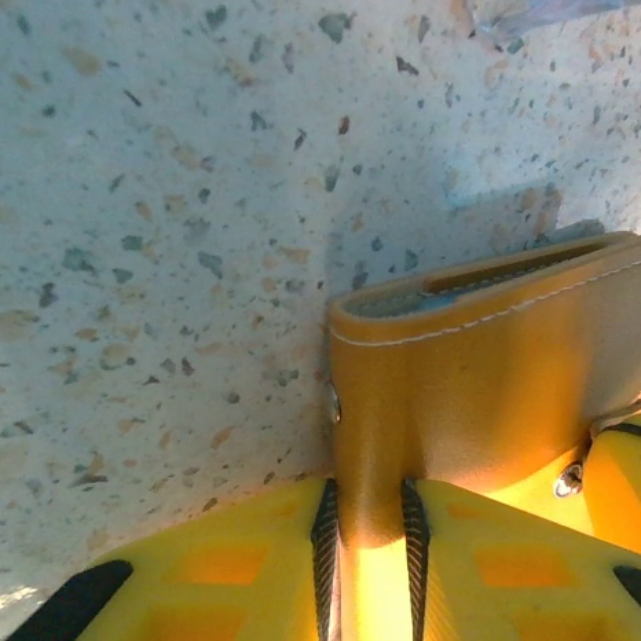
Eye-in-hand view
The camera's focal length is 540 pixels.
the tan-orange leather wallet at <477, 372> height off gripper centerline, wrist view: 26 millimeters up
the tan-orange leather wallet at <477, 372> offset left or right: 17 millimeters to the right
